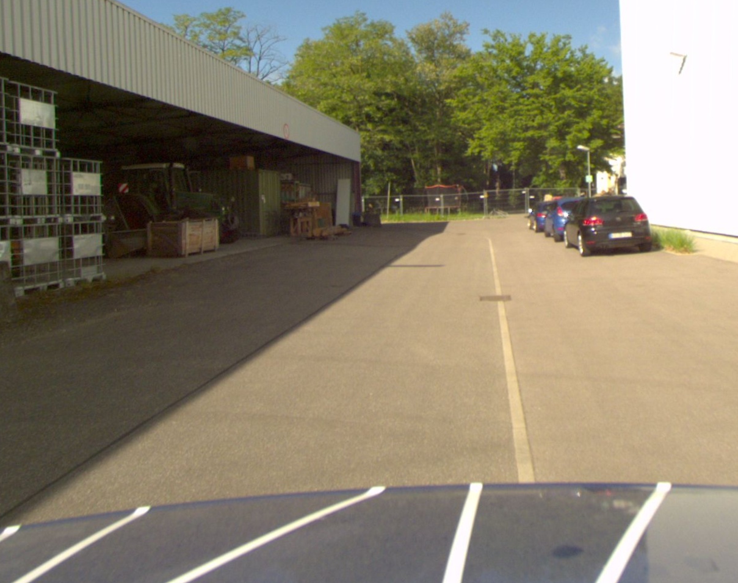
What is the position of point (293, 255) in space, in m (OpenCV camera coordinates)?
(-2.06, -1.15, 17.60)

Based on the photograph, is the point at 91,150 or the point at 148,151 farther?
the point at 148,151

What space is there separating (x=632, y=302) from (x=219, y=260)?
11.6 m

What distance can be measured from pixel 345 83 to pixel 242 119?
935 inches

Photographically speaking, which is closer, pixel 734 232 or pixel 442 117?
pixel 734 232

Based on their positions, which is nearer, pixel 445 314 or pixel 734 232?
pixel 445 314

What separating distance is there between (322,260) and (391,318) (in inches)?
310

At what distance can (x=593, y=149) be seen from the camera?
3772 cm

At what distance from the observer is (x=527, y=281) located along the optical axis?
1103 centimetres

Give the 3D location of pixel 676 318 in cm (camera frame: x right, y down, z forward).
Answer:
(406, 39, 678)

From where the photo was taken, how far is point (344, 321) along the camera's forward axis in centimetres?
806

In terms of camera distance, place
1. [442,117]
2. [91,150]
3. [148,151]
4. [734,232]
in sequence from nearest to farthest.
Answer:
[734,232] < [91,150] < [148,151] < [442,117]

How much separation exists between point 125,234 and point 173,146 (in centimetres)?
1434

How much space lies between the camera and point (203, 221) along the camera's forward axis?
18.0 meters

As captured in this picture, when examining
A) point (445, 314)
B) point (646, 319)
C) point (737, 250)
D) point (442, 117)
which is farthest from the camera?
point (442, 117)

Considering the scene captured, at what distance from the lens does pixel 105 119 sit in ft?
74.4

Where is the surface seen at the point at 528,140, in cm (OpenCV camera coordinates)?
(1272, -1180, 4133)

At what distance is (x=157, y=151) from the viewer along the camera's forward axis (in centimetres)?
3256

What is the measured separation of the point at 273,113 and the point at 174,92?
6.29 m

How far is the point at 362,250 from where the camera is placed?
726 inches

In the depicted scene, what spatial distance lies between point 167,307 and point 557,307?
20.3ft

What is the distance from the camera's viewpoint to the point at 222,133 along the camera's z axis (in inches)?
1064

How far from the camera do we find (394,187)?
146ft
